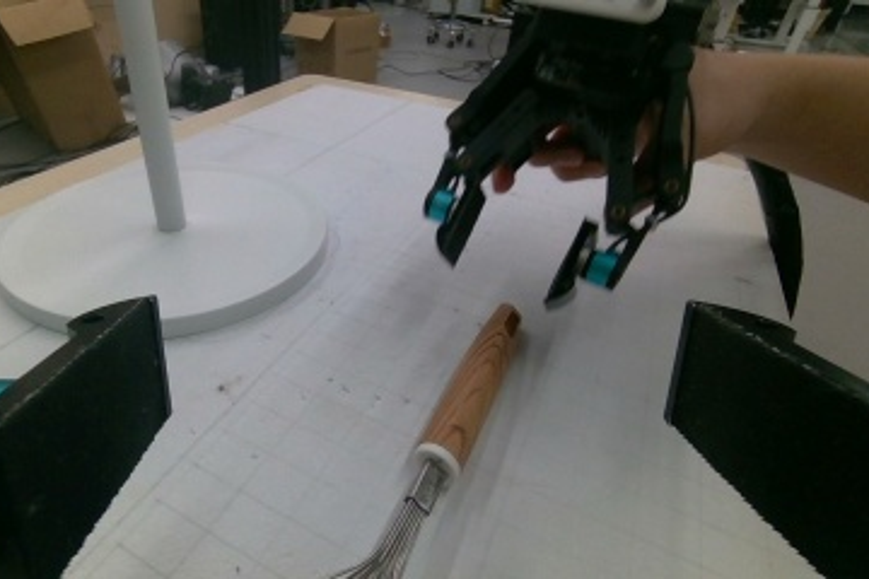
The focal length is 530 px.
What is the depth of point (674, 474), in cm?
22.4
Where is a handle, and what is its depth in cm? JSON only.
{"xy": [471, 387], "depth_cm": 23.1}
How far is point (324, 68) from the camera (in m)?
2.854
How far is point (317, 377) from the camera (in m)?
0.260
